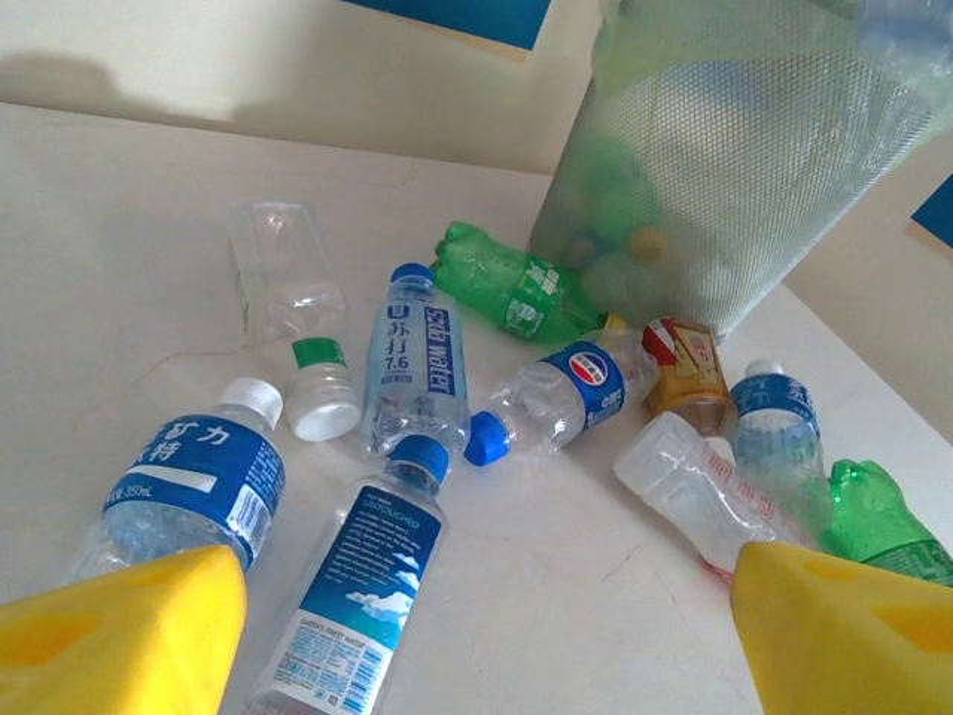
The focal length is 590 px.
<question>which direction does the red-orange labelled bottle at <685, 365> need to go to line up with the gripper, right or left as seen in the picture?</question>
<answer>Left.</answer>
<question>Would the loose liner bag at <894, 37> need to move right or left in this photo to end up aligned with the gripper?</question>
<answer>Left.</answer>
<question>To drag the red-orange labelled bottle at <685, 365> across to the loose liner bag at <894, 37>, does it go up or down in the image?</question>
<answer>Up.</answer>
